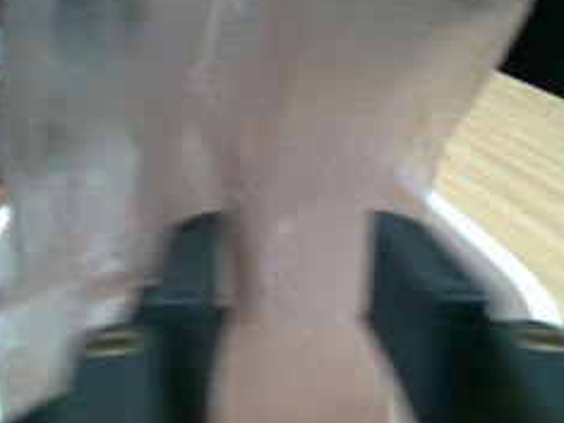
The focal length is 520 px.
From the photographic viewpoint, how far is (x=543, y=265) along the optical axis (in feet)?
1.171

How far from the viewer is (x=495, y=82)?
574 millimetres

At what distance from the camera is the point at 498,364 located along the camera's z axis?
7.0 centimetres

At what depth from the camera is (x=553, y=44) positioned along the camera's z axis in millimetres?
1453

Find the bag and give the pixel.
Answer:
[270,70]

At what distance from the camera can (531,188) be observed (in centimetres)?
42.4

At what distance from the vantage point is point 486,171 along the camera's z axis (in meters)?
0.441

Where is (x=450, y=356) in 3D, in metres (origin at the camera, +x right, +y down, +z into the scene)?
(0.024, 0.021, 0.077)

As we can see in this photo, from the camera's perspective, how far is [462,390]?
0.079 metres

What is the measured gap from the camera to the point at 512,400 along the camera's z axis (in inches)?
2.55

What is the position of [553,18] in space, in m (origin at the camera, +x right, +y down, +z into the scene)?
(0.713, -0.510, 1.419)
